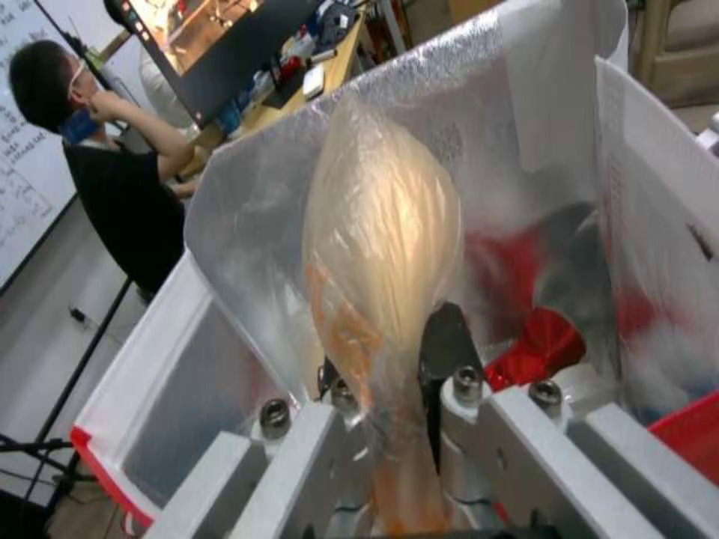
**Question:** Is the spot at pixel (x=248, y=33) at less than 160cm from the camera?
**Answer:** yes

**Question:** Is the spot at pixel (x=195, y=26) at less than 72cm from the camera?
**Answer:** no

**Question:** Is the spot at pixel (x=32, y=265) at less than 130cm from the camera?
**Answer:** no

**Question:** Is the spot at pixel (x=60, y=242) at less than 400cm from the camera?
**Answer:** yes

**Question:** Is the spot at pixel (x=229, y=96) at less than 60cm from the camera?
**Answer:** no

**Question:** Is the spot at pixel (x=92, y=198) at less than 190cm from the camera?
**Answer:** yes

